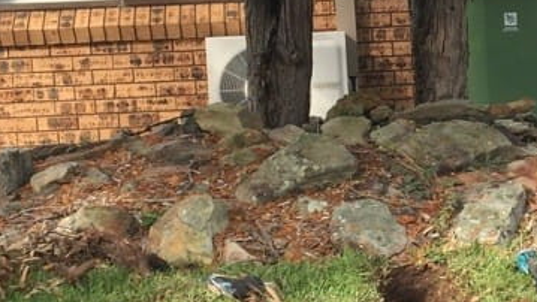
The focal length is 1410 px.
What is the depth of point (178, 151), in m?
8.406
